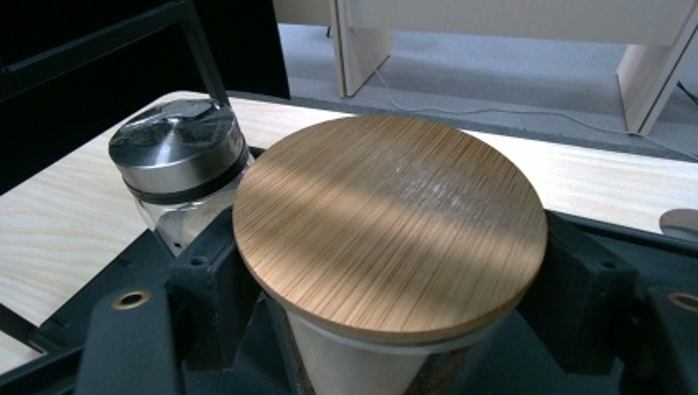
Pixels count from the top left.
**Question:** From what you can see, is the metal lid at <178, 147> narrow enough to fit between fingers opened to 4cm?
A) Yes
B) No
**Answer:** B

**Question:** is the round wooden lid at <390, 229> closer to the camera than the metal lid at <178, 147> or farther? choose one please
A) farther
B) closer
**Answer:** B

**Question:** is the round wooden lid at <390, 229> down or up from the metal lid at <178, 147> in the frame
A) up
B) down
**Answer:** B

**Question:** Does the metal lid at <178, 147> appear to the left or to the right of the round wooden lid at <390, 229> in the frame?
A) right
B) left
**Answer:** B

